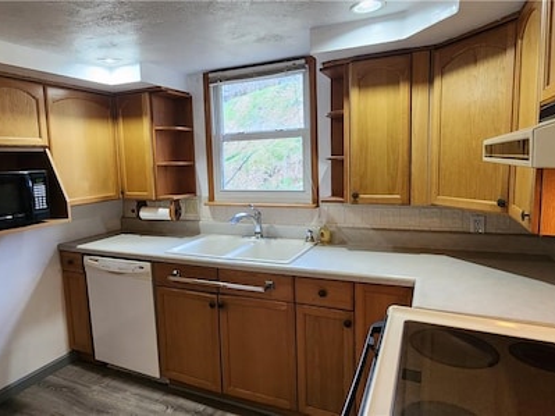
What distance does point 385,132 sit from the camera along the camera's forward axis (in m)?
2.13

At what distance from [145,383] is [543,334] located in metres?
2.27

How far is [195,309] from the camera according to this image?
2.31m

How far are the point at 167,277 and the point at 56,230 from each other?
1.01 meters

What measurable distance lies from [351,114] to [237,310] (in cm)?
126

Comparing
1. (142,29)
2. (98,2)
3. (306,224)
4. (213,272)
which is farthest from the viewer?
(306,224)

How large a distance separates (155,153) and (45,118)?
71cm

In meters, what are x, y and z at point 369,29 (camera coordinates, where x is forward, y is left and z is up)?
(1.95, -0.44, 0.86)

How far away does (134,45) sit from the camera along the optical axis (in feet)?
6.93

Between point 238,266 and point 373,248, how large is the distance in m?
0.85

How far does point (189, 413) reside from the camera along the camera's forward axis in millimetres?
2274

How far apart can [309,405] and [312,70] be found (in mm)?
1975

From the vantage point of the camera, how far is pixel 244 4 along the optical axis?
65.7 inches

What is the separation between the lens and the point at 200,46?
2213 mm

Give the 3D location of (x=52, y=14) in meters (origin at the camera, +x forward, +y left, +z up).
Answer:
(1.64, 0.97, 0.83)

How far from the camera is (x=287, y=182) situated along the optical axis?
9.11 ft

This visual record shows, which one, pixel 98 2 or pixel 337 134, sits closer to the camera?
pixel 98 2

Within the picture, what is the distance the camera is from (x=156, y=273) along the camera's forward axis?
2381 millimetres

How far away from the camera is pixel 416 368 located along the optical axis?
3.55ft

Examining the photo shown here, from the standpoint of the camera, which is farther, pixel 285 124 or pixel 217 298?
pixel 285 124

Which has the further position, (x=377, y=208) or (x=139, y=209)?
(x=139, y=209)

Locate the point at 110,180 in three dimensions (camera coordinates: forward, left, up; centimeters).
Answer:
(283, 123, 20)

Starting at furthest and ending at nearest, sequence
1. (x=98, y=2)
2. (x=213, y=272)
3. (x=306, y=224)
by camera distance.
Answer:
(x=306, y=224) > (x=213, y=272) > (x=98, y=2)
